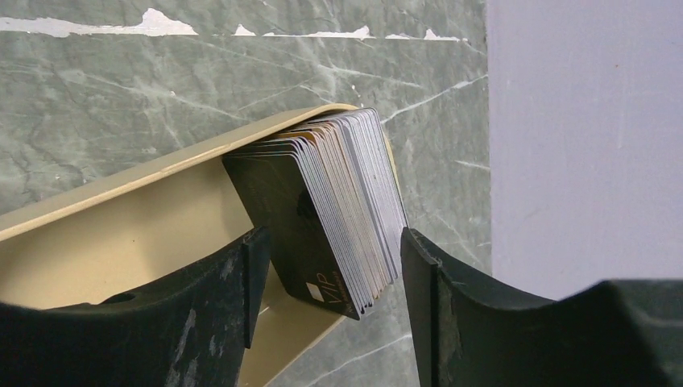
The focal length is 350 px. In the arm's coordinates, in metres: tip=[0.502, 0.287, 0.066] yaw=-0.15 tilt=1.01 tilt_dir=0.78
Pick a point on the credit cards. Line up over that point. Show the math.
Credit cards: at (355, 201)
Going straight down, the gripper lands at: (334, 235)
Gap right in the picture: about 0.009 m
Gap up in the picture: about 0.014 m
Picture right, in the arm's axes = (cos(yaw), sin(yaw)) = (cos(-0.15), sin(-0.15)) = (0.989, -0.149)
Picture up, in the arm's axes = (-sin(yaw), cos(yaw)) = (0.149, 0.989)
Move = gap right * picture right + gap up * picture up = 0.009 * (0.989, -0.149) + 0.014 * (0.149, 0.989) = (0.011, 0.013) m
Goal = tip + move = (0.502, 0.287) + (0.011, 0.013) = (0.513, 0.300) m
Distance to move = sqrt(0.011^2 + 0.013^2) = 0.017 m
Already lined up (within 0.02 m)? 0.017 < 0.02, so yes
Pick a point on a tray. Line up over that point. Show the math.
Tray: at (120, 234)
Going straight down, the gripper lands at: (334, 235)
Gap right in the picture: about -0.068 m
Gap up in the picture: about 0.003 m
Picture right, in the arm's axes = (cos(yaw), sin(yaw)) = (cos(-0.15), sin(-0.15)) = (0.989, -0.149)
Picture up, in the arm's axes = (-sin(yaw), cos(yaw)) = (0.149, 0.989)
Move = gap right * picture right + gap up * picture up = -0.068 * (0.989, -0.149) + 0.003 * (0.149, 0.989) = (-0.067, 0.013) m
Goal = tip + move = (0.502, 0.287) + (-0.067, 0.013) = (0.435, 0.300) m
Distance to move = sqrt((-0.067)^2 + 0.013^2) = 0.068 m
Already lined up (within 0.02 m)? 0.068 >= 0.02, so no
